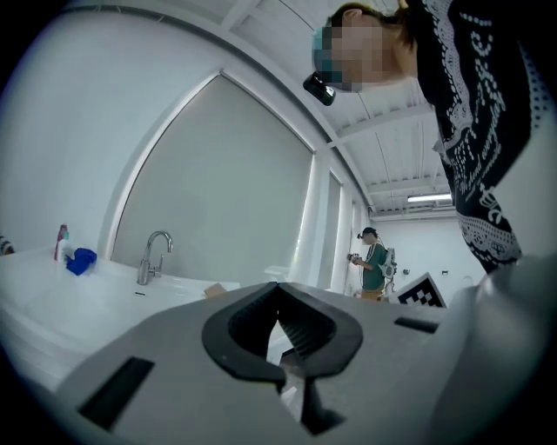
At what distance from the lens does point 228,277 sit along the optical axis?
893 millimetres

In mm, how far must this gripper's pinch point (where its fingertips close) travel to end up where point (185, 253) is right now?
842

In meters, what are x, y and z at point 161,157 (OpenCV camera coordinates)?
(-0.713, -0.389, 0.603)

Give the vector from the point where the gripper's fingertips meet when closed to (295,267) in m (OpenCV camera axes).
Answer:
(0.203, 0.476, 1.300)

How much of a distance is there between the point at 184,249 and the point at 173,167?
526 mm

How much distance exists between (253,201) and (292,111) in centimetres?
127.4

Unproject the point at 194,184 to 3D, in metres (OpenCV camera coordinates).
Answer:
(-0.539, -0.235, 0.758)

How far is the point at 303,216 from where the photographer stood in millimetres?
1556

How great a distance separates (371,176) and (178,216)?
3.307m

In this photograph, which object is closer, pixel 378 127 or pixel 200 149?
pixel 200 149

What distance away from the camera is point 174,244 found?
2.172 feet

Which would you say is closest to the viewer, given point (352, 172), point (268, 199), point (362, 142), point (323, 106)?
point (268, 199)

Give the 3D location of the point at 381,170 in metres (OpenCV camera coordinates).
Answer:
(2.130, -1.010, 2.132)

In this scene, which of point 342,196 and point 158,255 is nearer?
point 158,255

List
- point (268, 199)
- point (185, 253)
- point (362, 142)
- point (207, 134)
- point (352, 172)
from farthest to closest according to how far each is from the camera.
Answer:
point (352, 172)
point (362, 142)
point (268, 199)
point (207, 134)
point (185, 253)

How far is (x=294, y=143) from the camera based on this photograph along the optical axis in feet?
5.003

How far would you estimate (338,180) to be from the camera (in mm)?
2380

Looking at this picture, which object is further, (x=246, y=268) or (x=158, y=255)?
(x=246, y=268)

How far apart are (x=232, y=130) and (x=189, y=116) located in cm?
36.8

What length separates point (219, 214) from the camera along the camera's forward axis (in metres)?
0.876

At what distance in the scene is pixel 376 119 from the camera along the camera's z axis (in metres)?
1.204

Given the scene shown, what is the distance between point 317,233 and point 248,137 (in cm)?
119.9

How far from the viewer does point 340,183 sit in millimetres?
2470

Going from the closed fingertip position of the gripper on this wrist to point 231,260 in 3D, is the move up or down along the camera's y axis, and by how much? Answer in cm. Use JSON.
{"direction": "down", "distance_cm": 24.5}

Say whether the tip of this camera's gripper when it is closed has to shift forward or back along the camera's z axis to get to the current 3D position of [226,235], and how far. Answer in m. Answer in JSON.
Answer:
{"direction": "forward", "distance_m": 0.797}

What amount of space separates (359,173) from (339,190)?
1.722ft

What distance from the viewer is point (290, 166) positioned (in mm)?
1431
